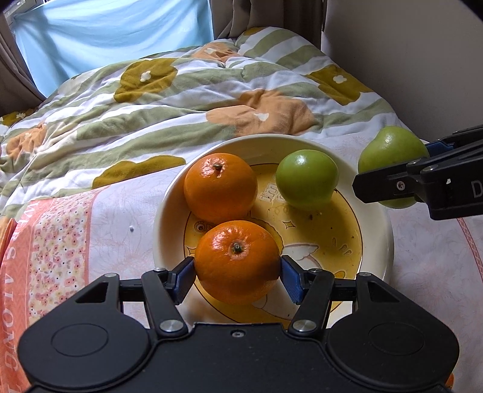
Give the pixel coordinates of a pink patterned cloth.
(60, 230)
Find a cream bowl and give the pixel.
(382, 242)
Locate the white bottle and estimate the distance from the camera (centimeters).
not in this picture
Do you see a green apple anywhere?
yes
